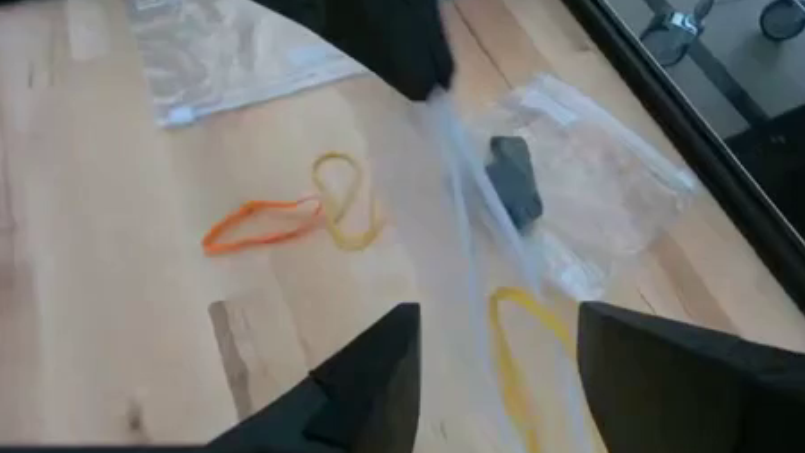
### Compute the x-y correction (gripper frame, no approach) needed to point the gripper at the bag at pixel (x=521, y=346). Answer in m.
Right: 0.037 metres, down: 0.139 metres

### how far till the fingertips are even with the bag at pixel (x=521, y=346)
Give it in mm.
About 213 millimetres

